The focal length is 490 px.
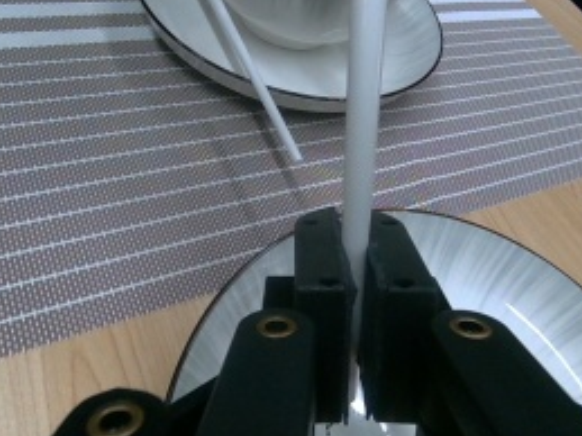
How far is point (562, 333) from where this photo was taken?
189 millimetres

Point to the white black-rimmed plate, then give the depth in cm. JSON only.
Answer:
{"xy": [538, 286], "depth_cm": 19.0}

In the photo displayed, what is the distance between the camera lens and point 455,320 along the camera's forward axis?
0.234ft

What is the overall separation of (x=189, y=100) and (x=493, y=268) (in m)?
0.16

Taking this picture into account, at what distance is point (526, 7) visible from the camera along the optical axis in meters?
0.42

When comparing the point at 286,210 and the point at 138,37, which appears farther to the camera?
the point at 138,37

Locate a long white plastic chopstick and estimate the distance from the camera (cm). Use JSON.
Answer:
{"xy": [362, 104], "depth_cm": 8.1}

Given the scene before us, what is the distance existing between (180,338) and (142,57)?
154mm

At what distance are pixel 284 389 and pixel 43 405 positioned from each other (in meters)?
0.13

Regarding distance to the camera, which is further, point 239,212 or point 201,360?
point 239,212

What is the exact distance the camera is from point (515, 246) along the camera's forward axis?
19.0cm

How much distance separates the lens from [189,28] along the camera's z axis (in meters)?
0.27

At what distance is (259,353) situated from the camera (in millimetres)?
64

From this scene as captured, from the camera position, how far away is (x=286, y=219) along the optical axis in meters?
0.22

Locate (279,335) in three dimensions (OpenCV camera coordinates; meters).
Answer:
(-0.002, 0.017, 0.068)

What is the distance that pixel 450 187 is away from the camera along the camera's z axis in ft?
0.86

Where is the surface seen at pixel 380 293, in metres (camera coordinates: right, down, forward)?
(0.014, 0.012, 0.075)

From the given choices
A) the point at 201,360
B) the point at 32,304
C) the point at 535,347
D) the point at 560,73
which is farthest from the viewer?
the point at 560,73

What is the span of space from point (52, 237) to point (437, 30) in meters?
0.24
